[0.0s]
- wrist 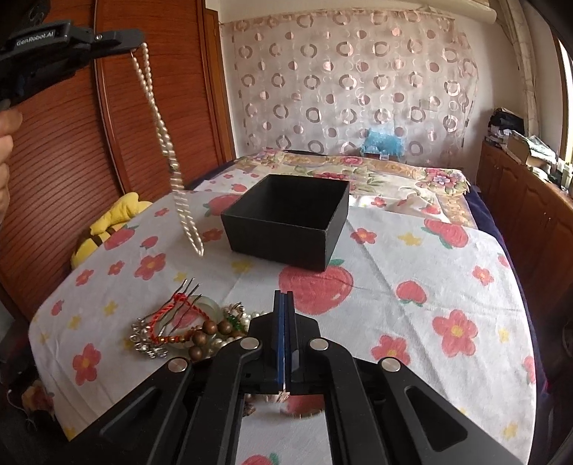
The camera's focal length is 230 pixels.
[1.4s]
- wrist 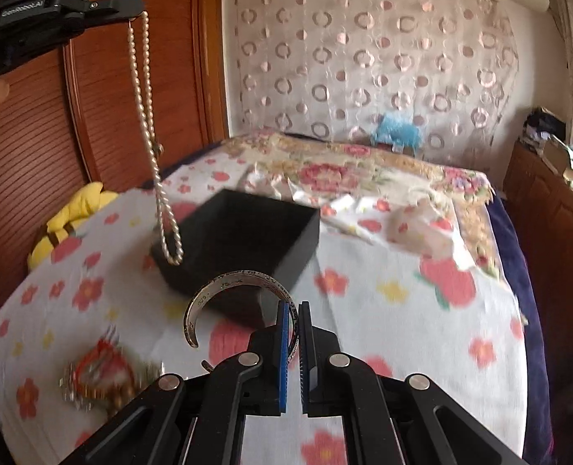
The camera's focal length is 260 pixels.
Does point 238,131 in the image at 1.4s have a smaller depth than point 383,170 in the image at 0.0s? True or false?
False.
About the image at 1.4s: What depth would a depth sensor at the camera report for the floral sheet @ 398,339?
19.6 cm.
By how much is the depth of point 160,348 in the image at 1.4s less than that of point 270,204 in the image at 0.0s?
15.9 cm.
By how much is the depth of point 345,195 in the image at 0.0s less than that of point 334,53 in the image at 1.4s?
127.9 cm.
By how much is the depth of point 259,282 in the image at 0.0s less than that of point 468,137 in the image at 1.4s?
121.1 cm.
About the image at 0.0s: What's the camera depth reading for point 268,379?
6.4 cm.
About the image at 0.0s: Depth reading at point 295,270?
25.6 cm.
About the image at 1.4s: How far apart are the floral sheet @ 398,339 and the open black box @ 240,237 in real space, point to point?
21.4 cm.
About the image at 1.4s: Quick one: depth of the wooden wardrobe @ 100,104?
67.9 cm.
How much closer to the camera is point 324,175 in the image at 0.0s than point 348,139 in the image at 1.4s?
72.9 cm.
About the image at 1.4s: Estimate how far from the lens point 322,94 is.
180.3 cm.
